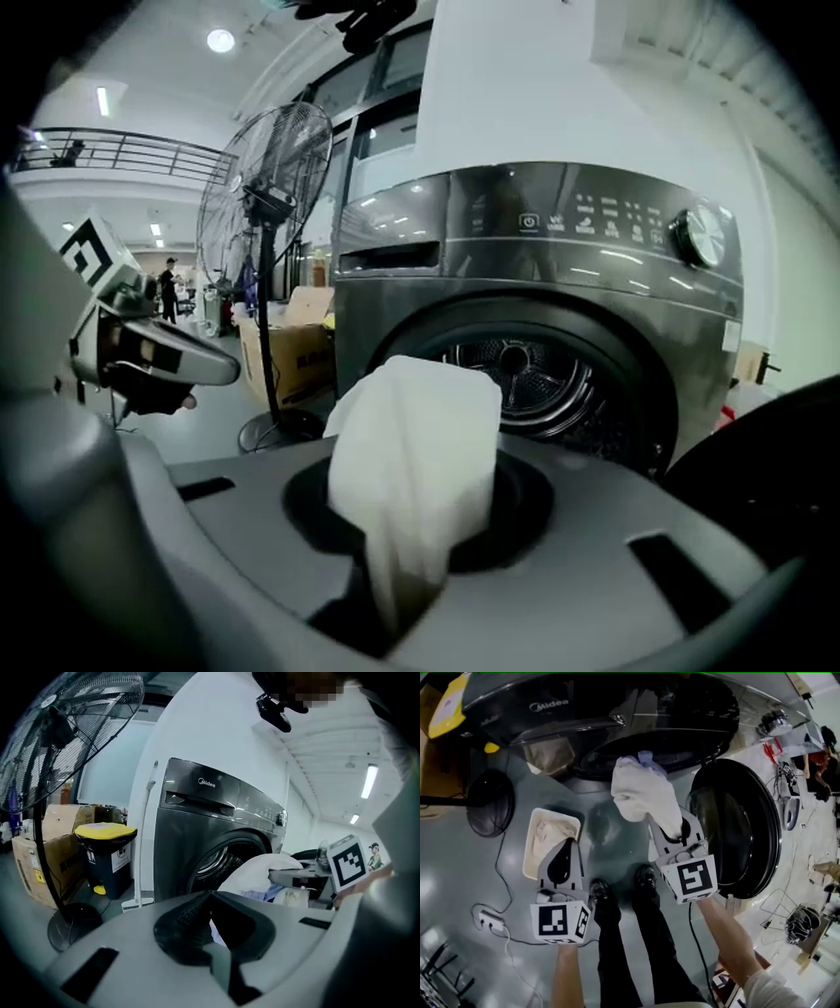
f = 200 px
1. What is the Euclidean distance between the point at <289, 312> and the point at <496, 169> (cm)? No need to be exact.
157
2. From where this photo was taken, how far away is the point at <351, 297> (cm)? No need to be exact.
29
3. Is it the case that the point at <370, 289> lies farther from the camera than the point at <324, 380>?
no
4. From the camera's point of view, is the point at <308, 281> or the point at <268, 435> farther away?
point at <308, 281>
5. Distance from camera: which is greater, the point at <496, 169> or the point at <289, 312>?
point at <289, 312>
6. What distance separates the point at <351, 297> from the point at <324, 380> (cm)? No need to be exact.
114
